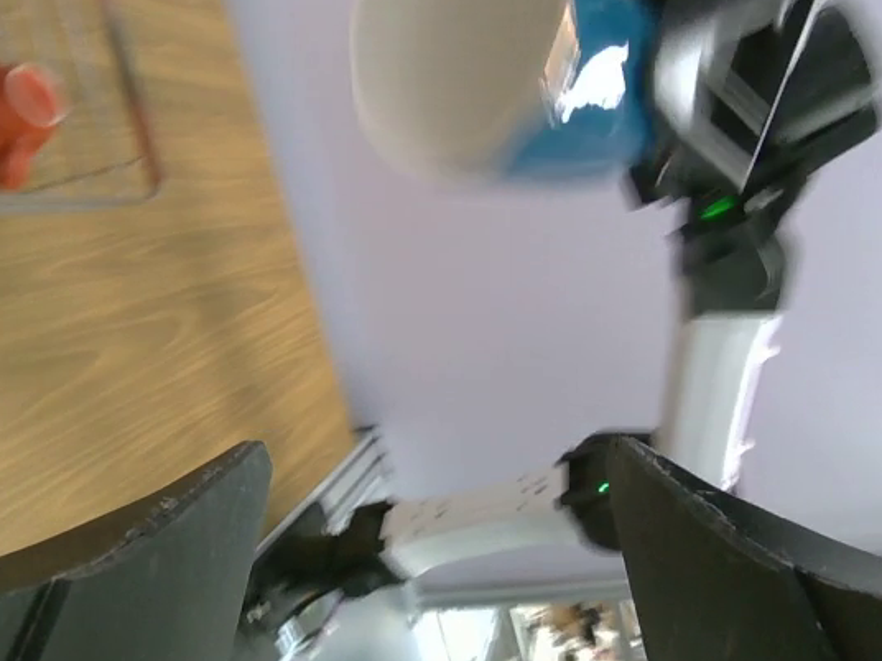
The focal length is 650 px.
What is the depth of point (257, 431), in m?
0.72
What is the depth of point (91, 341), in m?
0.53
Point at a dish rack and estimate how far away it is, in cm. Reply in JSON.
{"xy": [55, 20], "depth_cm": 55.4}
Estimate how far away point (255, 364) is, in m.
0.75
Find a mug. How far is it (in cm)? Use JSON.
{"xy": [491, 74], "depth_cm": 19.3}
